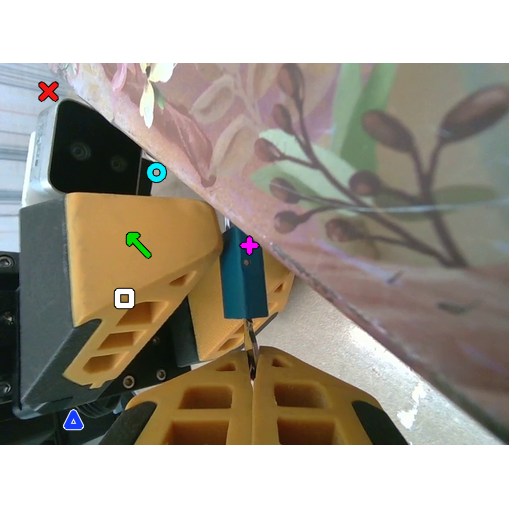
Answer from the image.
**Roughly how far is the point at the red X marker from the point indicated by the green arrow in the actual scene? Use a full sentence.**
The segment joining the point at the red X marker and the point indicated by the green arrow has a length of 61.8 centimetres.

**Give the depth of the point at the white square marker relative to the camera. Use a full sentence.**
The camera sees the point at the white square marker at a depth of 7.2 centimetres.

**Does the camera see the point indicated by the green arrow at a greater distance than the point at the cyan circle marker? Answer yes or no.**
no

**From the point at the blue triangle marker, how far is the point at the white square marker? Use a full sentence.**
The distance separating the point at the blue triangle marker and the point at the white square marker is roughly 37.1 centimetres.

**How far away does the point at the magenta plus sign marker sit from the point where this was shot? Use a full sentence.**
Along the camera's viewing axis, the point at the magenta plus sign marker is 8.4 centimetres out.

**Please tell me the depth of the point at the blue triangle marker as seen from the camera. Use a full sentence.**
From where the picture was taken, the point at the blue triangle marker is about 34.9 centimetres away.

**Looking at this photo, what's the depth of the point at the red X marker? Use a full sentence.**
The estimated depth of the point at the red X marker from the camera is 53.1 centimetres.

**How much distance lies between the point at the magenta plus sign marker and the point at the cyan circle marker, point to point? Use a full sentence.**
The 3D distance between the point at the magenta plus sign marker and the point at the cyan circle marker comes to 20.7 centimetres.

